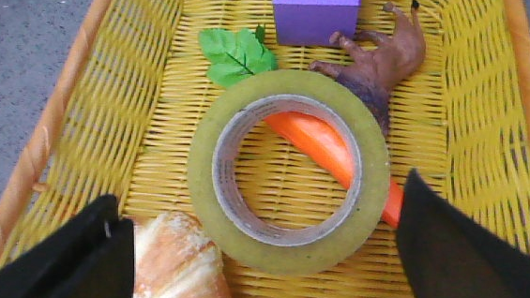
(1) Would pushing the tape to the right, as seen from the camera, move it toward the croissant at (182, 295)?
Solution: No.
(2) After the croissant and the tape trade places, the tape ends up on which side of where it started in the image, right or left?
Solution: Left.
